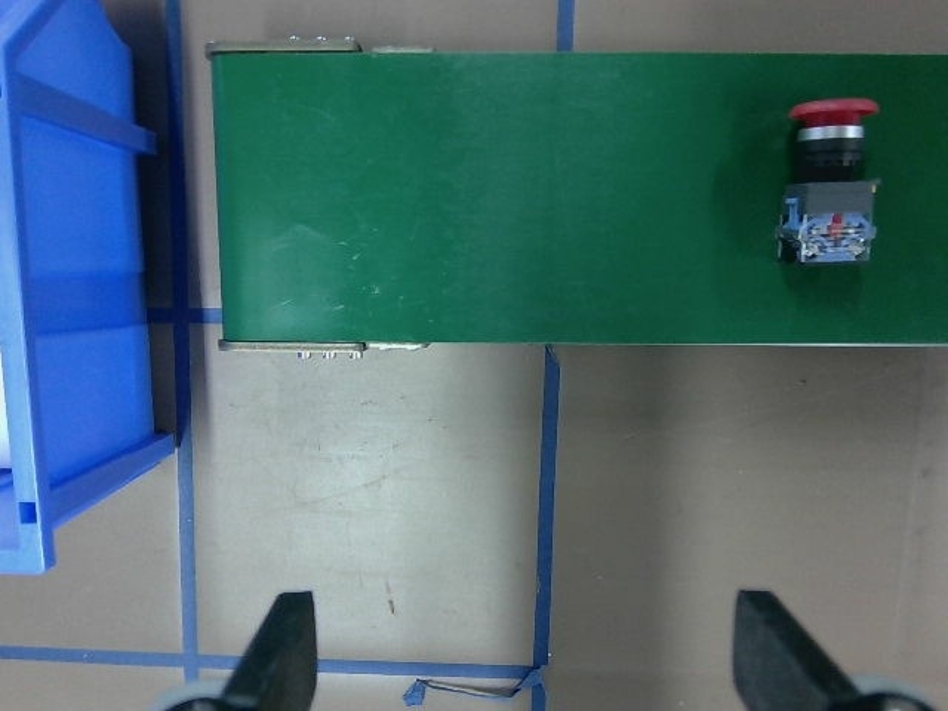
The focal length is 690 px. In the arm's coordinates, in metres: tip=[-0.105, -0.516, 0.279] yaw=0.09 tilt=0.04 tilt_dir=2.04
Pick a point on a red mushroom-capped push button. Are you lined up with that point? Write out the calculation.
Red mushroom-capped push button: at (827, 111)
Where the gripper would land: (507, 412)
Offset right in the picture ≈ 0.158 m
Offset up in the picture ≈ 0.162 m
Picture right, in the arm's axes = (cos(yaw), sin(yaw)) = (cos(0.09), sin(0.09)) = (0.996, 0.090)
Picture up, in the arm's axes = (-sin(yaw), cos(yaw)) = (-0.090, 0.996)
Move = offset right · picture right + offset up · picture up = 0.158 · (0.996, 0.090) + 0.162 · (-0.090, 0.996) = (0.143, 0.176) m
Target = tip + move = (-0.105, -0.516) + (0.143, 0.176) = (0.038, -0.340) m
Distance to move = √(0.143² + 0.176²) = 0.227 m
Lined up (within 0.02 m)? 0.227 ≥ 0.02, so no
